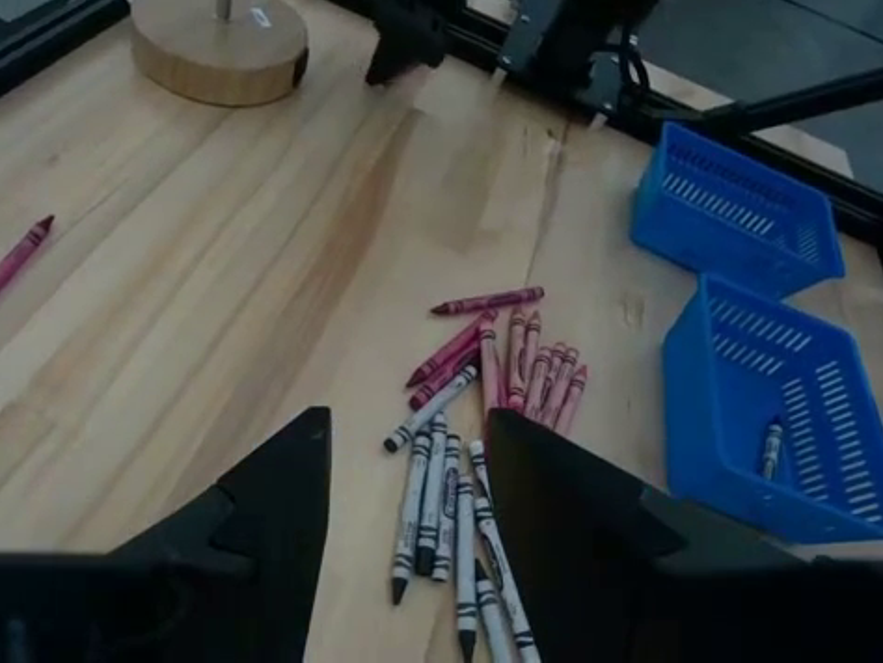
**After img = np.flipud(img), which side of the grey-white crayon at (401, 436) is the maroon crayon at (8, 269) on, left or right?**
Left.

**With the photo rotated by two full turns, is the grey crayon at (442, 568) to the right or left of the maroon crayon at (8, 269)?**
Right.

